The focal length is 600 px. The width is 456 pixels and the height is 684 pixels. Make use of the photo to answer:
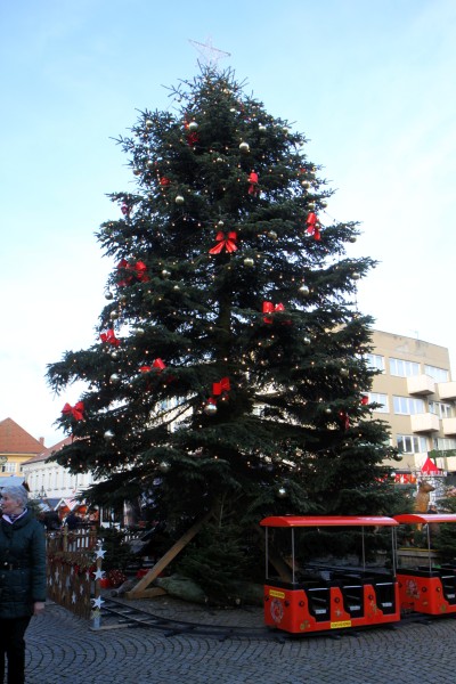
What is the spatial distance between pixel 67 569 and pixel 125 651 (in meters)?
3.92

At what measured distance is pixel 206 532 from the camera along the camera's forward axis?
11594 mm

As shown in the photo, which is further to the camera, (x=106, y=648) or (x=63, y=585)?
(x=63, y=585)

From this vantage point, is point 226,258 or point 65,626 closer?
point 65,626

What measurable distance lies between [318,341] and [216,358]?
237 cm

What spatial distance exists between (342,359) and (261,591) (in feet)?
15.5

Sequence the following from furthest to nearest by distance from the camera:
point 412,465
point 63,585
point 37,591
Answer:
point 412,465
point 63,585
point 37,591

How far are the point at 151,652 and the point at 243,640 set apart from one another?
1432 mm

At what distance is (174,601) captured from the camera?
11.6 metres

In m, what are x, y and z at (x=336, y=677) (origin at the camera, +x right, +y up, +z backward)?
(1.25, -3.86, -6.90)

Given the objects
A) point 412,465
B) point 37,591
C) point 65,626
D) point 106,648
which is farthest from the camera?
point 412,465

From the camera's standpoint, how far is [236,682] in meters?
6.77

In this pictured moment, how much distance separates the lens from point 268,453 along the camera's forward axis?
39.4 ft

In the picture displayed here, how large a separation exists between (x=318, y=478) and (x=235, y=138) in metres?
7.67

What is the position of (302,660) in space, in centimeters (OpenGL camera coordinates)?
(96, -408, -769)

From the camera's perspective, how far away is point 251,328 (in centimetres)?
1219

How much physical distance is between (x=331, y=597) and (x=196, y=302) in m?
6.36

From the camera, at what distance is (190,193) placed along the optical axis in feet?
42.3

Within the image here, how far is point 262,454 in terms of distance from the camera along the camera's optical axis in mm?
12773

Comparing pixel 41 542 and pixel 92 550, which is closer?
pixel 41 542

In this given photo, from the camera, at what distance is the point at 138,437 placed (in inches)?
498

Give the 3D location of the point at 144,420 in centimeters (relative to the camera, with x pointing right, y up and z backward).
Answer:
(-180, -167, -1288)

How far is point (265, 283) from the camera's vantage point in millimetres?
13523
